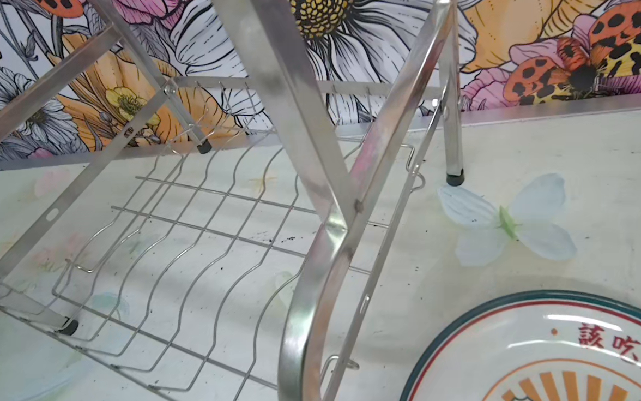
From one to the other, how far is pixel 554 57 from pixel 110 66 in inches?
19.31

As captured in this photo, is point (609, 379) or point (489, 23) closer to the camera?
point (609, 379)

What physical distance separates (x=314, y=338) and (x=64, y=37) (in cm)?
48.8

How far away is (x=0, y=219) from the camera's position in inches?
20.91

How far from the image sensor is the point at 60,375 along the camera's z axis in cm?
34.0

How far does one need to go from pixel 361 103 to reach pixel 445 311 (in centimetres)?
25.1

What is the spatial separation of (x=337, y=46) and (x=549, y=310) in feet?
0.983

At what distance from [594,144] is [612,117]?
3.8cm

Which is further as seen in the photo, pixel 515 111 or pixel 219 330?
pixel 515 111

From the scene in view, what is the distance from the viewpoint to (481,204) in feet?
0.992

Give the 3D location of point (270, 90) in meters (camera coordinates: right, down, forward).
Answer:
(-0.014, -0.029, 0.112)

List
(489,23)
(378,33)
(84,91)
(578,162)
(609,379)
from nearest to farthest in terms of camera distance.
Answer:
(609,379), (578,162), (489,23), (378,33), (84,91)

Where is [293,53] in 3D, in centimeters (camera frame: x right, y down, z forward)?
(-0.7, -3.8, 10.8)

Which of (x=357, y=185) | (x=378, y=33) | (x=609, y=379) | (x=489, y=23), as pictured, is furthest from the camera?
(x=378, y=33)

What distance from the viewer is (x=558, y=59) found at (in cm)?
33.8

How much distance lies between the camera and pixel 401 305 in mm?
273

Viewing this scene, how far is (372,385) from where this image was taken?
0.245 metres

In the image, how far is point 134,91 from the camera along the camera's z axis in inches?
19.63

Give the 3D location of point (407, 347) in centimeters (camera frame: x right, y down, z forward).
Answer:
(6.3, 10.0, 25.2)

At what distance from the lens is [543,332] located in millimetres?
215

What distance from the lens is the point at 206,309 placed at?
329 mm

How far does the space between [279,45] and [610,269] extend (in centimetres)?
26.7

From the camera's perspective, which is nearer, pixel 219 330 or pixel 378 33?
pixel 219 330
